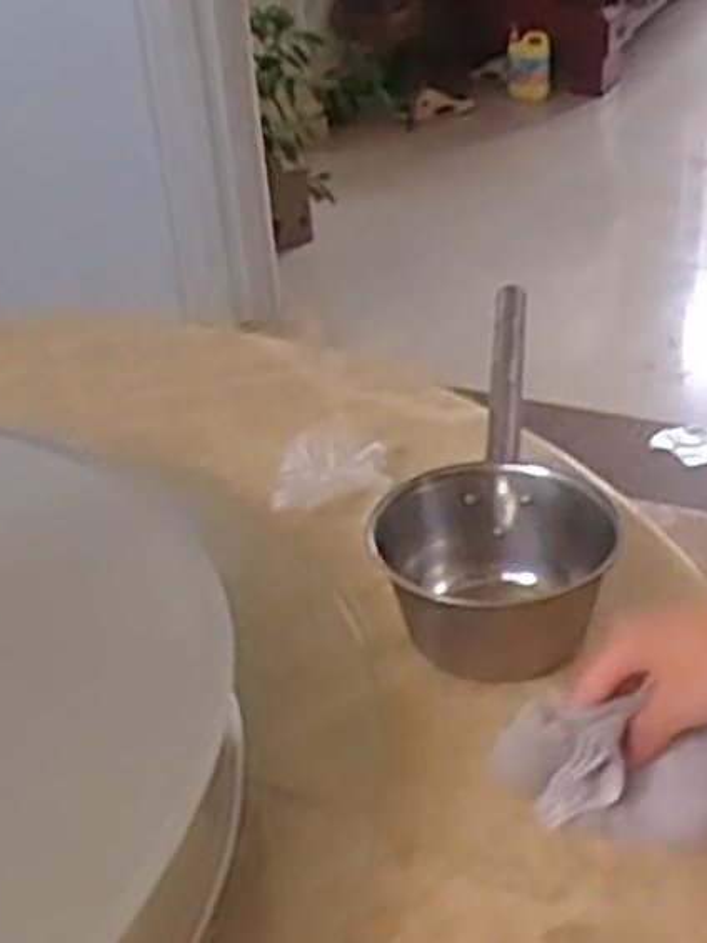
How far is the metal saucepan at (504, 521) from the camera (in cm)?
90.1
